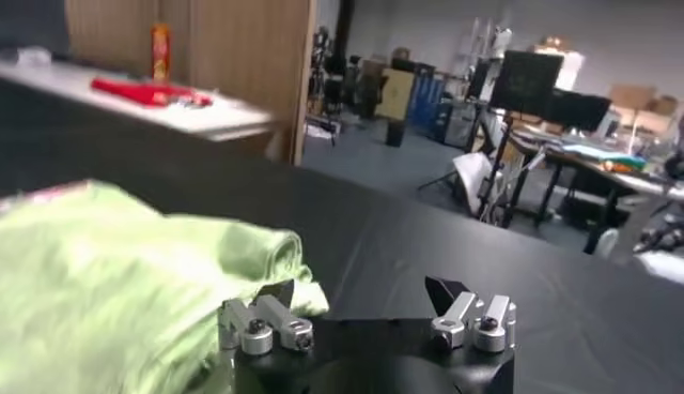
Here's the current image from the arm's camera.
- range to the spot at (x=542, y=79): 75.1 in.
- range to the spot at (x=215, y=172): 18.4 in.
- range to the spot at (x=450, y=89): 227.4 in.
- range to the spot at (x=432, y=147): 209.6 in.
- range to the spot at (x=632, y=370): 12.7 in.
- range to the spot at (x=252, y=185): 18.1 in.
